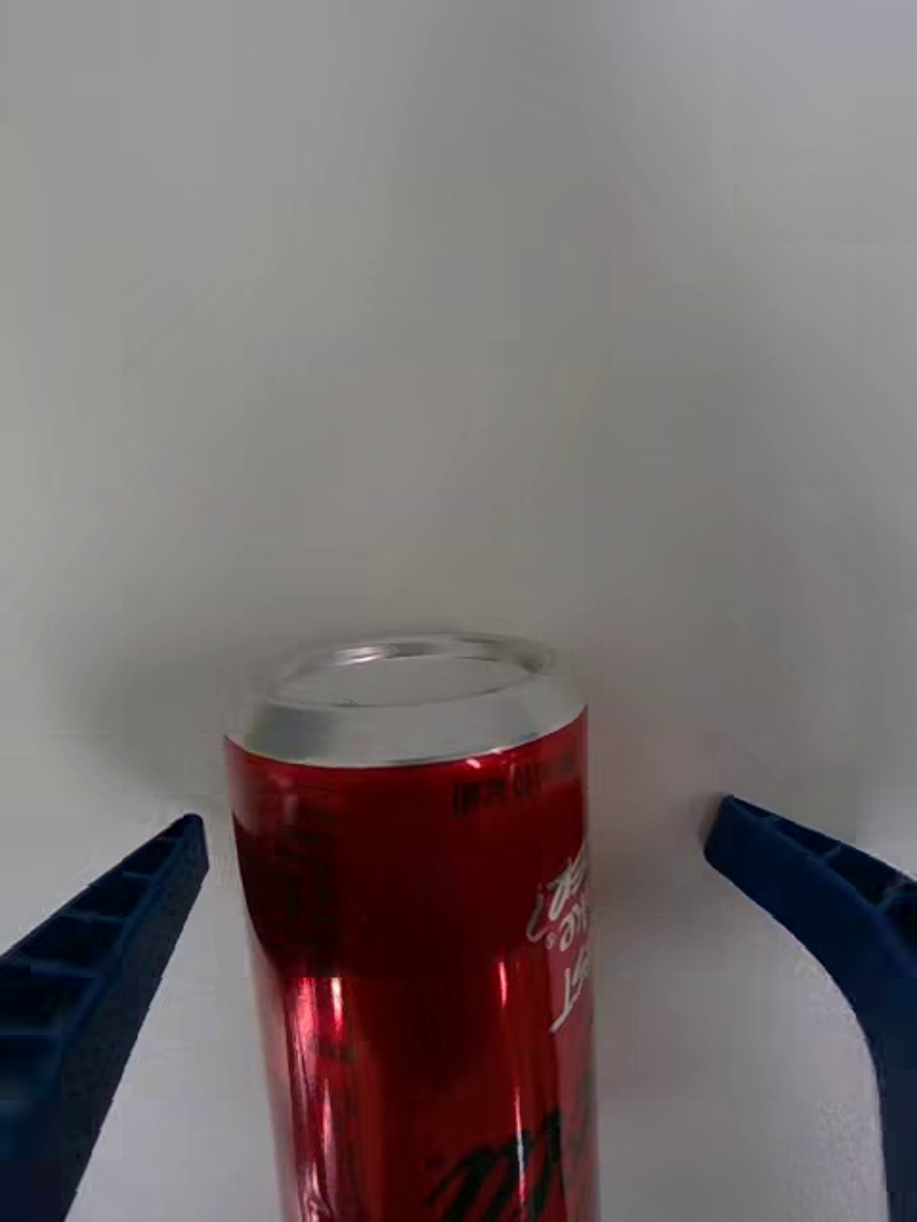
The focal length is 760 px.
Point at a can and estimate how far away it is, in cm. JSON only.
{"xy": [415, 867], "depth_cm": 8.8}
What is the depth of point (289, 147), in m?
0.123
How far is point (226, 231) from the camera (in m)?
0.127
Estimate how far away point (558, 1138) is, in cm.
10.1
